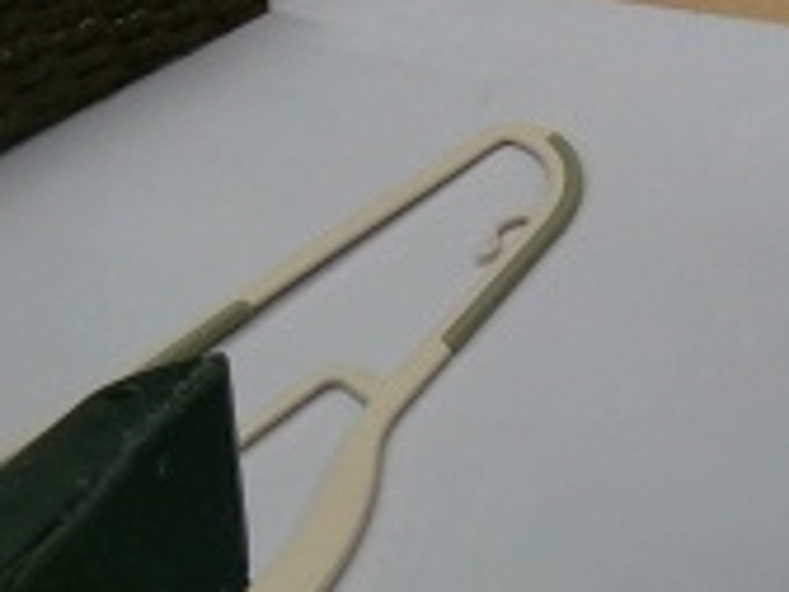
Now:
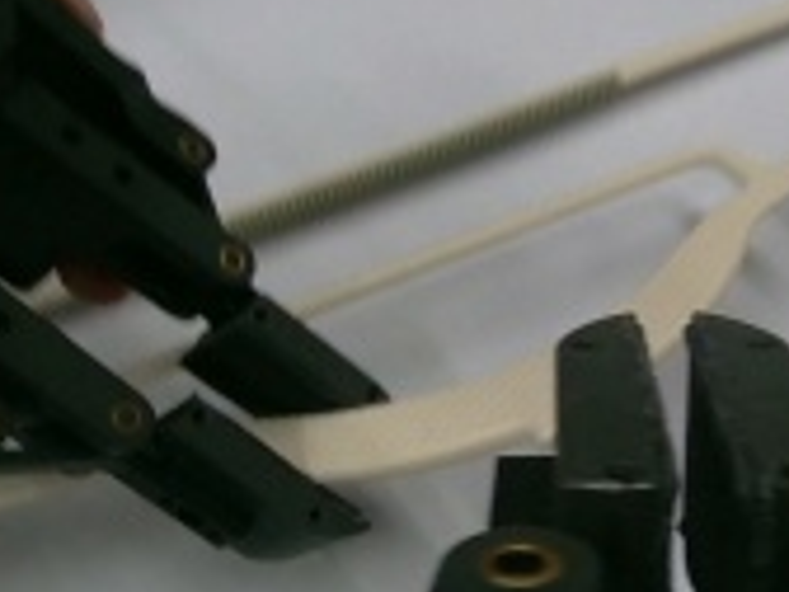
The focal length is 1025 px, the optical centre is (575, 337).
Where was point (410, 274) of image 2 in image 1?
hidden
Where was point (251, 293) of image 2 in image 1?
moved
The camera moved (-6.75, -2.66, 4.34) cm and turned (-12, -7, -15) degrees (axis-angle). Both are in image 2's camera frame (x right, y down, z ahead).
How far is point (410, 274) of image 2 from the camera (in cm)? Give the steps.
In image 1: hidden, so can't triangulate
Depth ≈ 25.1 cm
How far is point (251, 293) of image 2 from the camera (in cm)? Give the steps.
In image 1: it moved, so can't triangulate
Depth ≈ 19.2 cm
